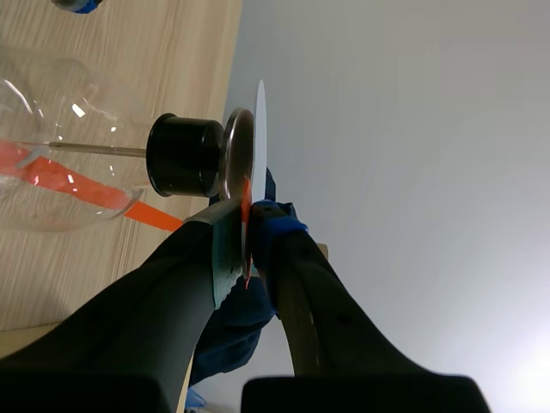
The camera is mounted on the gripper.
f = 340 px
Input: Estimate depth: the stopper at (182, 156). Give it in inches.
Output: 5.7 inches
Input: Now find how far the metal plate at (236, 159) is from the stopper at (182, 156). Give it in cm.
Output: 2.3 centimeters
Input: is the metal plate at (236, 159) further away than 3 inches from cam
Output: Yes
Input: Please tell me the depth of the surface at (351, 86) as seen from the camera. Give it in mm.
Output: 910 millimeters
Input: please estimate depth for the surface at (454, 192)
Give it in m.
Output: 0.998 meters
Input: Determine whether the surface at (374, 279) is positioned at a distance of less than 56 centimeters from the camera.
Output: No
